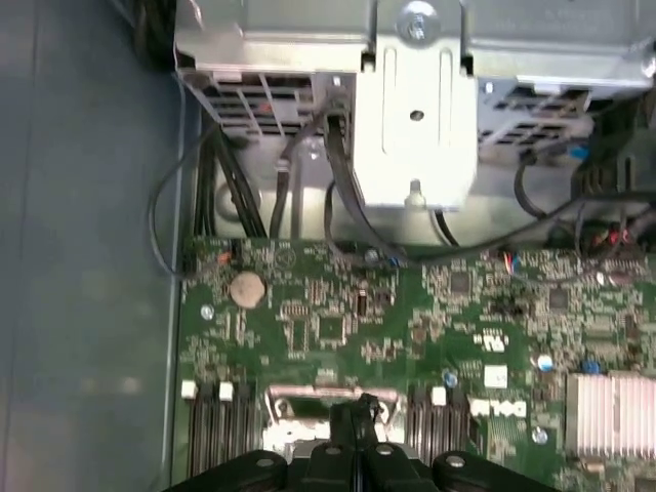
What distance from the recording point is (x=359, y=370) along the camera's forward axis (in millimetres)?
235

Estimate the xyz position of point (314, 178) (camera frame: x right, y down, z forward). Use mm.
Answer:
(-8, -45, 254)

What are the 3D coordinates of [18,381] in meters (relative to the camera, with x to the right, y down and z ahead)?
(-0.087, 0.037, 0.113)

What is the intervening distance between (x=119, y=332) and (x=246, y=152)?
13.6 cm

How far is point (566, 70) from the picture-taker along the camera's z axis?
6.35 inches

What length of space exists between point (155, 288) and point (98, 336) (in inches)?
2.18

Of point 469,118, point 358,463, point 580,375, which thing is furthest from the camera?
point 580,375

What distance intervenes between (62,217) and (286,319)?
0.135 metres

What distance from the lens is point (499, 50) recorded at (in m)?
0.161

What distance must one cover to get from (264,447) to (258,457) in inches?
5.84

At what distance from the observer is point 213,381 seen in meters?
0.235

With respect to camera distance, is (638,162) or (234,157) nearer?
(638,162)

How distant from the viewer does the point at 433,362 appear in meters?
0.235

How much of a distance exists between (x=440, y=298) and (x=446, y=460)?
144mm

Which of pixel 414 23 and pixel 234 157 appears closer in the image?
pixel 414 23

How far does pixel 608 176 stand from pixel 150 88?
0.210 m

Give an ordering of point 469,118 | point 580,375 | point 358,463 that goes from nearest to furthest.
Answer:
point 358,463
point 469,118
point 580,375

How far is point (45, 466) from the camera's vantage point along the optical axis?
0.421 feet

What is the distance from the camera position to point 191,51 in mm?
161

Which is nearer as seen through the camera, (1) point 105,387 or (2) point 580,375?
(1) point 105,387

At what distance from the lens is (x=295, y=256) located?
0.238 metres

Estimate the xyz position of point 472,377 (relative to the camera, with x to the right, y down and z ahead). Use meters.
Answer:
(0.084, 0.073, 0.235)

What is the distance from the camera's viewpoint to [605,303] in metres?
0.236
